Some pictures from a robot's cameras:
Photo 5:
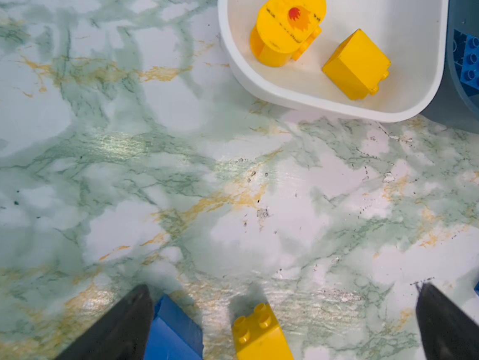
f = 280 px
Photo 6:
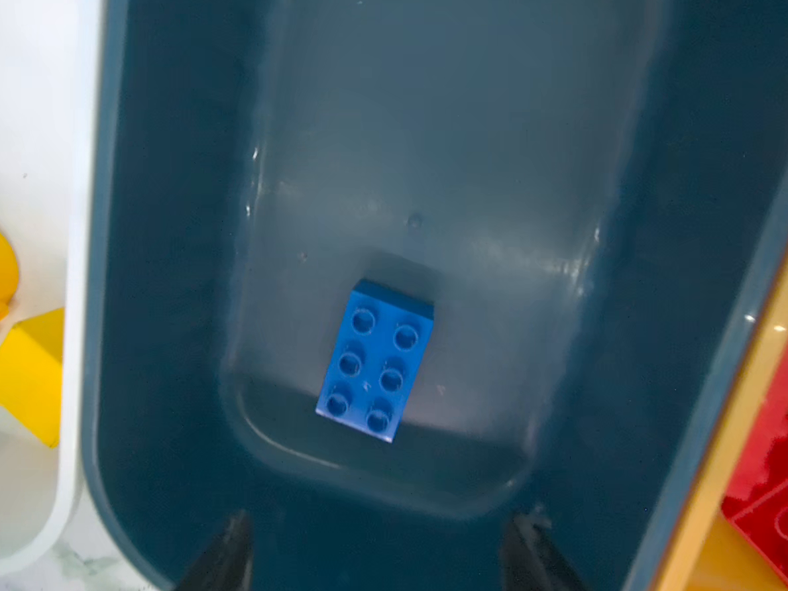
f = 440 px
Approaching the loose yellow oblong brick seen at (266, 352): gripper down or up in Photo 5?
Down

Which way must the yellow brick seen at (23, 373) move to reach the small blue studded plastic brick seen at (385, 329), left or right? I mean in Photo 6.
Right

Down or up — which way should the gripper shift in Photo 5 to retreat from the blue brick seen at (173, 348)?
Up

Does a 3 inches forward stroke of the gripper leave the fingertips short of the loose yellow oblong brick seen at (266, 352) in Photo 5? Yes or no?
No

